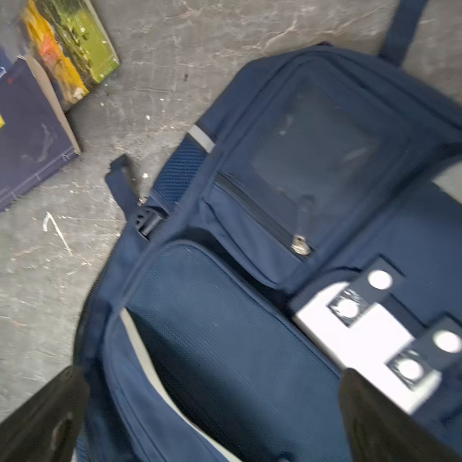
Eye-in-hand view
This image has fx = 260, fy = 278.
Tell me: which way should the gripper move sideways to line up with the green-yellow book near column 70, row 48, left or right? Left
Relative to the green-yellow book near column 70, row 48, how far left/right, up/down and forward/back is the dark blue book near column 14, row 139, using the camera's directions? 8.0 centimetres to the left, 11.2 centimetres down, 0.7 centimetres forward
